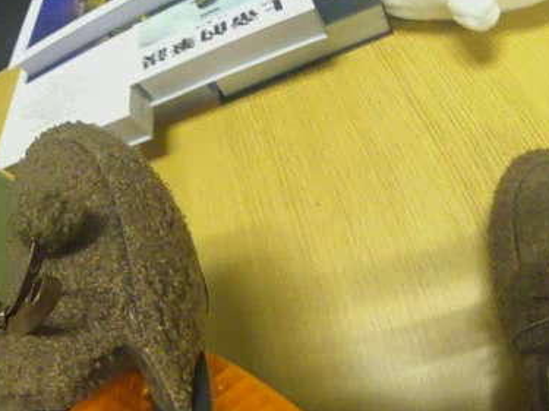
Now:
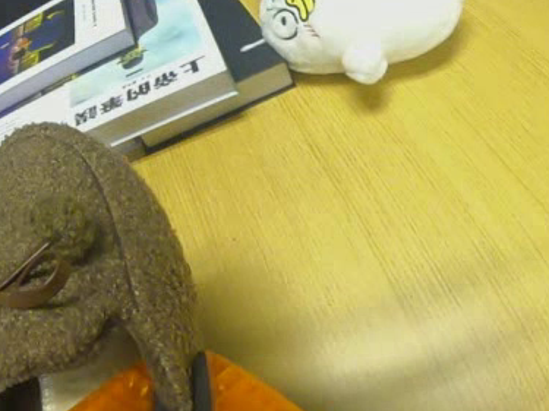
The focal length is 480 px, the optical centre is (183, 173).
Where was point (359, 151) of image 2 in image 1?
[466, 109]
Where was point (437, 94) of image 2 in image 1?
out of view
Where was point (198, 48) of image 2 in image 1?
out of view
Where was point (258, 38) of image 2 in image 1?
out of view
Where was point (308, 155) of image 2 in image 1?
[406, 111]
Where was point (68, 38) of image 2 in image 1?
out of view
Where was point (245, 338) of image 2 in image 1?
[320, 321]
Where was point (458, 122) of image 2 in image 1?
out of view
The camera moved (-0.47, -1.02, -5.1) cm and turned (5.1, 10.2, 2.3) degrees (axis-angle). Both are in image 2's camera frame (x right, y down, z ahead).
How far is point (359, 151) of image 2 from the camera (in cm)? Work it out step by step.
In image 1: (466, 109)
Lens distortion: too large to triangulate
Depth by eye: about 38.1 cm
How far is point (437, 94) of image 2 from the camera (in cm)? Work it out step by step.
In image 1: out of view, so can't triangulate
Depth by eye: about 37.7 cm
